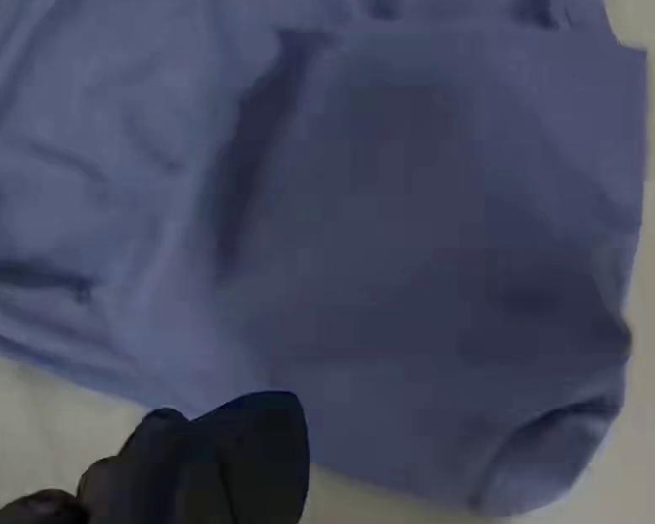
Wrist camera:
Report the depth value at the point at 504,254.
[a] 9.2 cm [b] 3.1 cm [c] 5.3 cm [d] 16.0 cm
[d]
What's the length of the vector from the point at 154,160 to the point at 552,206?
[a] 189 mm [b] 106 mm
[a]
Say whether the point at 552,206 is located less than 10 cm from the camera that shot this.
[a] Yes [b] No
[b]
